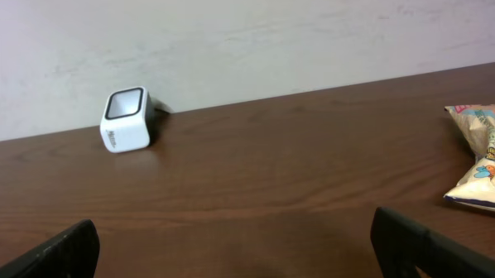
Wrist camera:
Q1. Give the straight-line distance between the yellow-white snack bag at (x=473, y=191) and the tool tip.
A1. It's 27.0 cm.

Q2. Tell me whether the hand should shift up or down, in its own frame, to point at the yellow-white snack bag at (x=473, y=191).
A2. The gripper should go down.

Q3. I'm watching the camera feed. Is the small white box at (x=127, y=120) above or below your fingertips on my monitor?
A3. In the picture, the small white box at (x=127, y=120) is above the fingertips.

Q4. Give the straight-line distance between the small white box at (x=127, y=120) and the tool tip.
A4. It's 42.4 cm.

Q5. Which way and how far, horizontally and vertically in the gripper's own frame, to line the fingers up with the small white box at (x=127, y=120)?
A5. Move 17.9 cm left and 9.3 cm down.

